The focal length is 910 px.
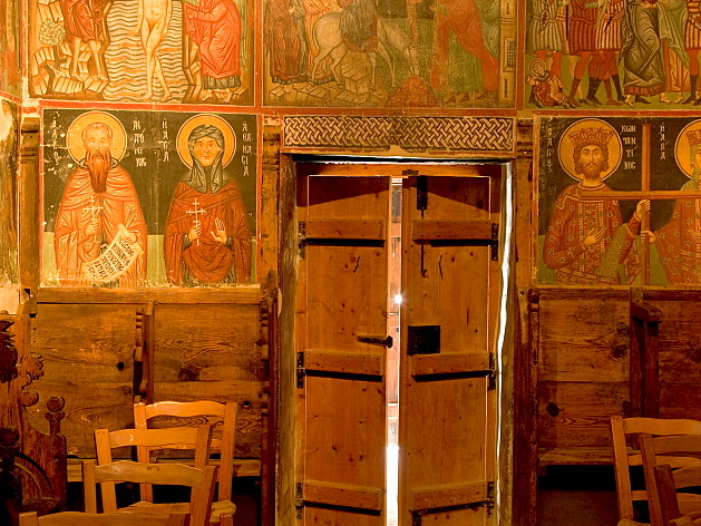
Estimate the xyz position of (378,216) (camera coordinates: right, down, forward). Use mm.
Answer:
(170, -281, 5543)

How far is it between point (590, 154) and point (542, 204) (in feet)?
1.30

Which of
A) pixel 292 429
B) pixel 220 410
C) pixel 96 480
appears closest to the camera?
pixel 96 480

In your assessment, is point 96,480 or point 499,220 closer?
point 96,480

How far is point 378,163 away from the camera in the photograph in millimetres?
5538

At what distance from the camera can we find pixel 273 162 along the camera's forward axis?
206 inches

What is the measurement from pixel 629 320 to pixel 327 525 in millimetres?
2241

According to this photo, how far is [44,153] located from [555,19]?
3.00m

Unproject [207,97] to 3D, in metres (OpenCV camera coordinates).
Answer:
(-0.81, -0.94, 5.24)

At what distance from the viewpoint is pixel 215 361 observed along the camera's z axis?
5291mm

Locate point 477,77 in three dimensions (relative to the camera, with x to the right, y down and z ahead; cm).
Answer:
(73, -107, 523)

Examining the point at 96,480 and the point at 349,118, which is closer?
the point at 96,480

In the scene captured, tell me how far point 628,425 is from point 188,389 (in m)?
2.46

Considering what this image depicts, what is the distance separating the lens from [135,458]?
5042 millimetres

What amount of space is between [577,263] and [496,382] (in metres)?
0.95

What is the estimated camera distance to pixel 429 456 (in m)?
5.59

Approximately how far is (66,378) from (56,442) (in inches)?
52.3

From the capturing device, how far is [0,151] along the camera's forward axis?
4921 millimetres

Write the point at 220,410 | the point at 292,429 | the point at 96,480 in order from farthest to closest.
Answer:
1. the point at 292,429
2. the point at 220,410
3. the point at 96,480

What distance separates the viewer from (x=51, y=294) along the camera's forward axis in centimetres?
526

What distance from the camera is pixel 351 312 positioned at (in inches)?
221

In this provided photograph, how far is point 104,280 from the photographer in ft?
17.3

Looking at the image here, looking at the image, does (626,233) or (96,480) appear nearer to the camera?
(96,480)
